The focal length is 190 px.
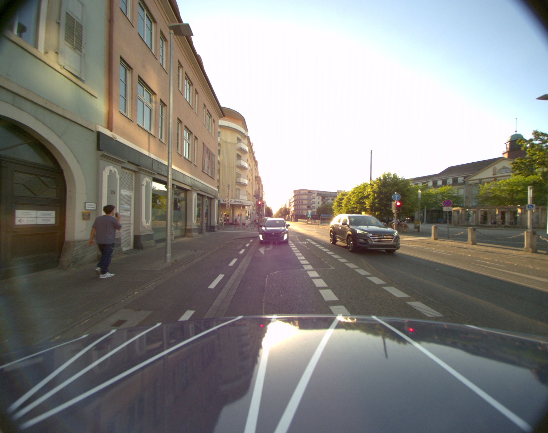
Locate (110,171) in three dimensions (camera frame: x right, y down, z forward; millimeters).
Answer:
(-5187, -1470, 6070)

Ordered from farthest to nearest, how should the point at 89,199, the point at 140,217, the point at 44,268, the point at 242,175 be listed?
the point at 242,175, the point at 140,217, the point at 89,199, the point at 44,268

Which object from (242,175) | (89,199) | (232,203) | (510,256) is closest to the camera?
(89,199)

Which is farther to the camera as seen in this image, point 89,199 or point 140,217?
point 140,217

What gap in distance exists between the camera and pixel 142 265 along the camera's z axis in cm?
597

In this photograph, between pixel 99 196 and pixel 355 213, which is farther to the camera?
pixel 355 213

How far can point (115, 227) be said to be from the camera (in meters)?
4.50

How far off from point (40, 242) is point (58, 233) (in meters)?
0.41

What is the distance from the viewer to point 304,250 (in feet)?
31.4

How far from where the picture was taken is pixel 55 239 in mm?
4900

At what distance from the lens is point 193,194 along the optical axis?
12.7 meters

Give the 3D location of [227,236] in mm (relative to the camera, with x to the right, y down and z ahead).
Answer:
(-3589, 1384, 14549)

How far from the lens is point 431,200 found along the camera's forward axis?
61.4m

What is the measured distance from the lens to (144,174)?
7.62m

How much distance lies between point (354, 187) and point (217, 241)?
2839 centimetres

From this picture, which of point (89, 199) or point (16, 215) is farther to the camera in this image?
point (89, 199)

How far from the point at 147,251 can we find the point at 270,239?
5828 mm

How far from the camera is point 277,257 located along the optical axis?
8.02 meters

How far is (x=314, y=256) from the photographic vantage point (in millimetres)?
7892

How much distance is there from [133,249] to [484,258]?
49.3ft

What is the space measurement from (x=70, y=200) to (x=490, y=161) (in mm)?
118631

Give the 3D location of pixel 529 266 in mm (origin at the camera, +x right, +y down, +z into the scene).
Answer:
(9608, 1807, 7259)

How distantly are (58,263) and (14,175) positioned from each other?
7.25 ft
